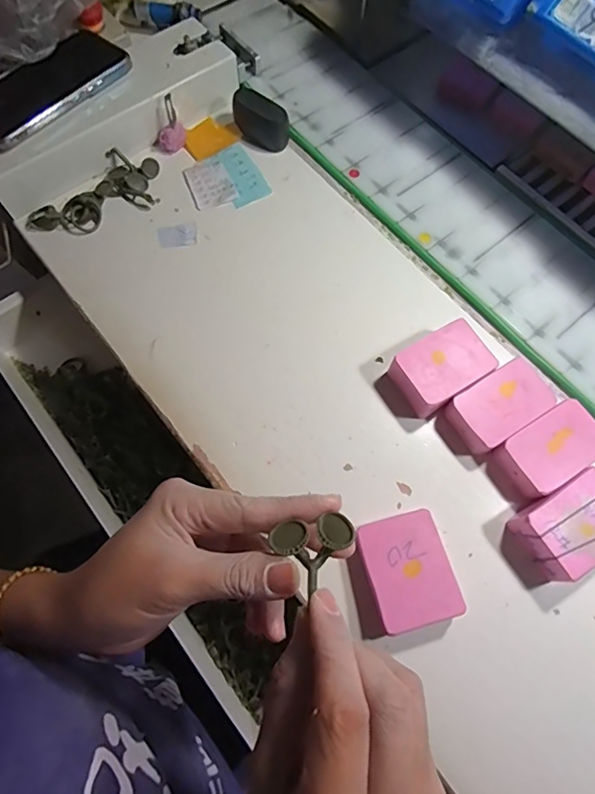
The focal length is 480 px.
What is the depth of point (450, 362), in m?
0.358
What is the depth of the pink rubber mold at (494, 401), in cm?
36.6
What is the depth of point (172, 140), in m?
0.454
